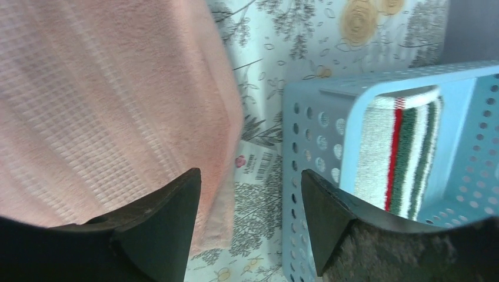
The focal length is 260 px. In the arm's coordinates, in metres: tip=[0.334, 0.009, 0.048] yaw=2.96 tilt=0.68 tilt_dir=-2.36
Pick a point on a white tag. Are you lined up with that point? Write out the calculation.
White tag: at (255, 158)
Going straight down, the gripper lands at: (225, 148)
Gap right in the picture ≈ 0.025 m
Gap up in the picture ≈ -0.013 m
Picture right, in the arm's axes = (cos(yaw), sin(yaw)) = (cos(2.96), sin(2.96)) = (-0.984, 0.181)
Picture up, in the arm's axes = (-sin(yaw), cos(yaw)) = (-0.181, -0.984)
Move = gap right × picture right + gap up × picture up = 0.025 × (-0.984, 0.181) + (-0.013) × (-0.181, -0.984) = (-0.022, 0.017) m
New position = tip + move = (0.334, 0.009) + (-0.022, 0.017) = (0.312, 0.026) m
Distance to move = √((-0.022)² + 0.017²) = 0.028 m
Lined up (within 0.02 m)? 0.028 ≥ 0.02, so no
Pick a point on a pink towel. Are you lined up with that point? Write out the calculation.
Pink towel: at (122, 111)
Going straight down, the gripper lands at: (225, 148)
Gap right in the picture ≈ -0.064 m
Gap up in the picture ≈ 0.033 m
Picture right, in the arm's axes = (cos(yaw), sin(yaw)) = (cos(2.96), sin(2.96)) = (-0.984, 0.181)
Picture up, in the arm's axes = (-sin(yaw), cos(yaw)) = (-0.181, -0.984)
Move = gap right × picture right + gap up × picture up = -0.064 × (-0.984, 0.181) + 0.033 × (-0.181, -0.984) = (0.057, -0.044) m
New position = tip + move = (0.334, 0.009) + (0.057, -0.044) = (0.391, -0.035) m
Distance to move = √(0.057² + (-0.044)²) = 0.072 m
Lined up (within 0.02 m)? 0.072 ≥ 0.02, so no
